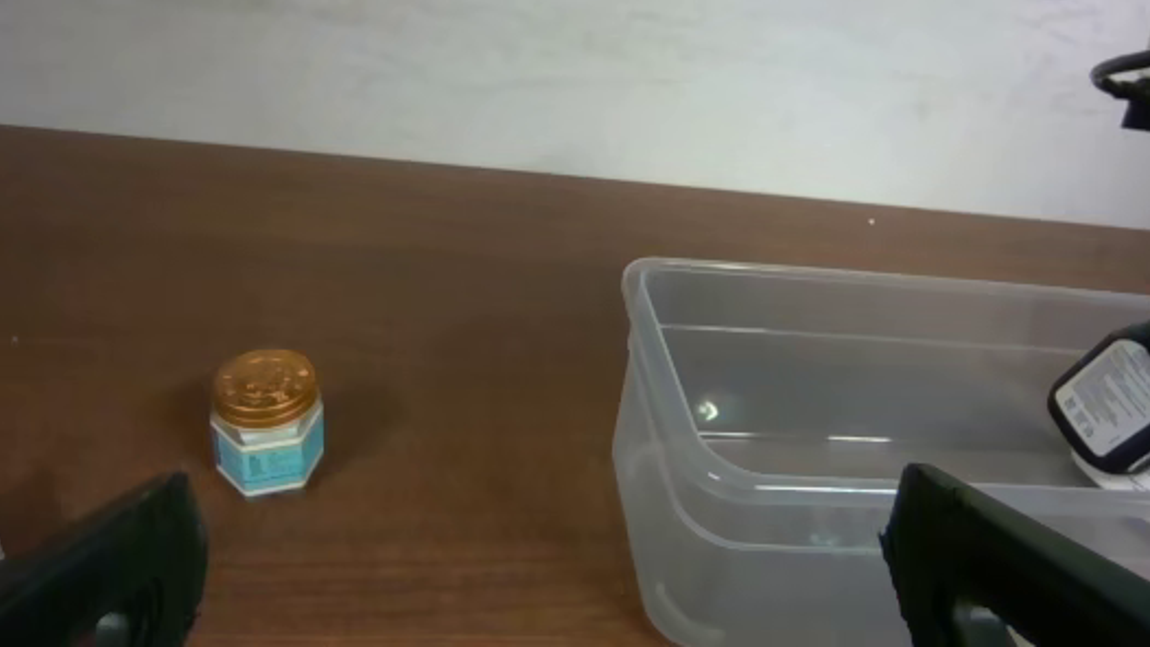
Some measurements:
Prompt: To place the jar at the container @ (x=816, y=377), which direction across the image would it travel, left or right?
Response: right

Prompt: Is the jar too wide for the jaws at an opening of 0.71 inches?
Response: yes

